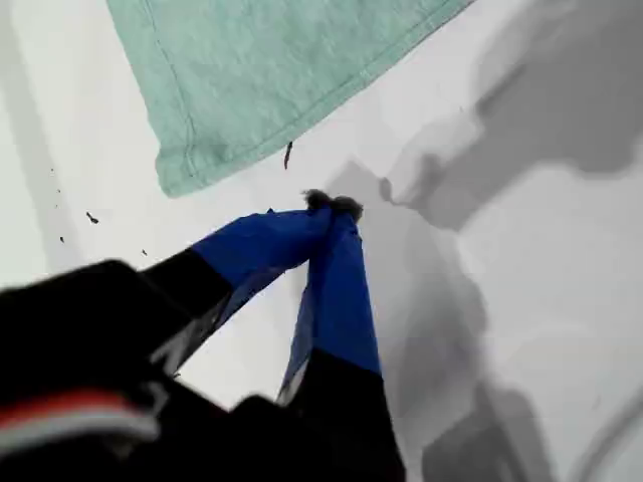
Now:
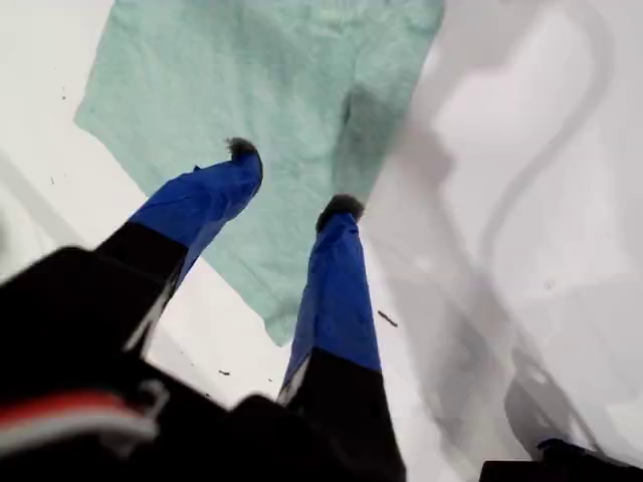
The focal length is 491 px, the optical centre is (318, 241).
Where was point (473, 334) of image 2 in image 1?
[459, 320]
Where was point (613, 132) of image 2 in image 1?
out of view
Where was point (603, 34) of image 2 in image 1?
out of view
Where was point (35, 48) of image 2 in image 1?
out of view
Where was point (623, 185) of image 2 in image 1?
out of view
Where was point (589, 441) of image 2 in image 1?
out of view
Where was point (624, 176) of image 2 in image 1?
out of view
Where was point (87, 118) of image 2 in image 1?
out of view
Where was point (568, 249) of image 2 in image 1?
out of view
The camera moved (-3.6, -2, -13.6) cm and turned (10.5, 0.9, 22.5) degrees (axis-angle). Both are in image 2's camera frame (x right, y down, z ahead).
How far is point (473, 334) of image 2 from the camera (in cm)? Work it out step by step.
In image 1: (459, 320)
Lens distortion: small
With the camera's turn undone = (459, 320) rotated by (-10.5, -0.9, -22.5) degrees = (494, 351)
Shift in x = 494 − 473 = 21 px
Pixels from centre = 494 − 318 = 176 px
Depth = (focal length × move right − pixels from centre × move ahead) / shift = (491 × (-3.6) − 176 × (-13.6)) / 21 = (-1767.6 − (-2393.6)) / 21 = 626 / 21 = 29.8 cm
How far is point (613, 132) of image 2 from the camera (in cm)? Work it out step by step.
In image 1: out of view, so can't triangulate
Depth ≈ 23.7 cm
